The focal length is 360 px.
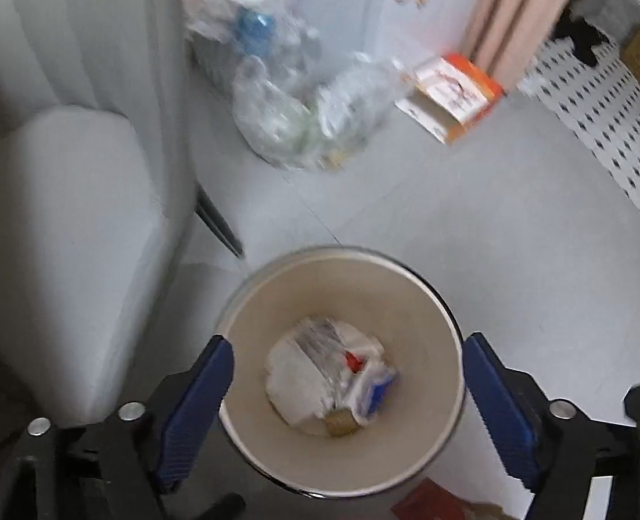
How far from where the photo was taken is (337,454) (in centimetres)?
40.0

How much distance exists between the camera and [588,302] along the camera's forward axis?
77.9 centimetres

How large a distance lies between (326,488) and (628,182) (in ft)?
4.593

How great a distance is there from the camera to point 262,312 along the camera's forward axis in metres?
0.387

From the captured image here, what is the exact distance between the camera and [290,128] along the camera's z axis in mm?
756

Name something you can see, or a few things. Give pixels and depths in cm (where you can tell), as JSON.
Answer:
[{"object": "grey upholstered chair", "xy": [67, 221], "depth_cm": 32.9}, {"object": "blue-and-white packet", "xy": [374, 391], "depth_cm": 50.3}, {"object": "round cream waste bin", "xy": [259, 332]}]

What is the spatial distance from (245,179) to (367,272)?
58.0 centimetres

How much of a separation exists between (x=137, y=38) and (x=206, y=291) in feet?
2.042

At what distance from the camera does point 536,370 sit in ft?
2.365

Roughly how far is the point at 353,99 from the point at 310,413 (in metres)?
0.594

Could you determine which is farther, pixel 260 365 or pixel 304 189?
pixel 304 189

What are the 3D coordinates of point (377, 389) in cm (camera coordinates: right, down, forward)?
(8.4, 19.4, 50.3)

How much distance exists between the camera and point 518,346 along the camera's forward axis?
2.439 feet

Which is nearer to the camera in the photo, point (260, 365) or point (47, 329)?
point (47, 329)

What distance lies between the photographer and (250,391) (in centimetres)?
41.2

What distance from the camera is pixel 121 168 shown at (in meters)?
0.355

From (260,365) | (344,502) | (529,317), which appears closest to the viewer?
(260,365)

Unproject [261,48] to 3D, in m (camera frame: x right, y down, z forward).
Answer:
(-0.140, -0.471, 0.694)
